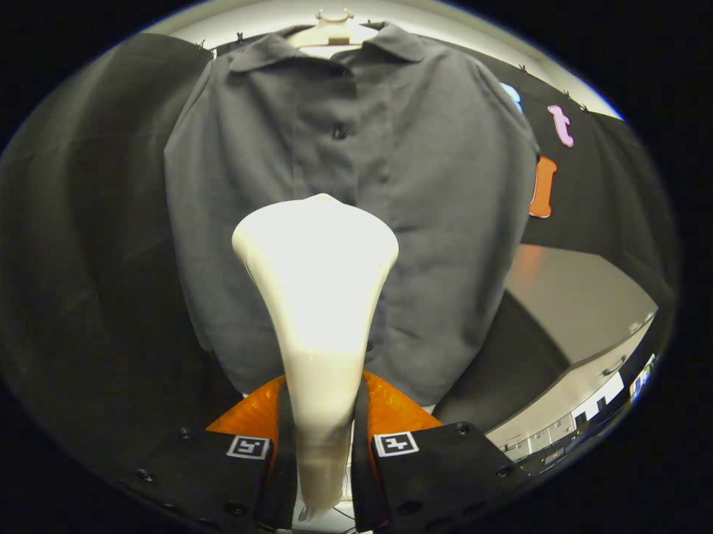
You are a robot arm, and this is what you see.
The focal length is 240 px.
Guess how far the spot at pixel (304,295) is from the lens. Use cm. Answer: The spot at pixel (304,295) sits about 11.9 cm away.
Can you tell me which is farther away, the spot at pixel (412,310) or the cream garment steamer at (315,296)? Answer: Probably the spot at pixel (412,310).
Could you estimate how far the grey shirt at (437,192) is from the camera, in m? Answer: I'd say 0.272 m.
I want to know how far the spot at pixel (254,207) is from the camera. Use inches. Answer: Its depth is about 10.3 in.
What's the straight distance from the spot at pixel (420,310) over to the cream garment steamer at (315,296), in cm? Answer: Best guess: 22.8 cm.
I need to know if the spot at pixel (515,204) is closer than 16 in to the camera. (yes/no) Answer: Yes
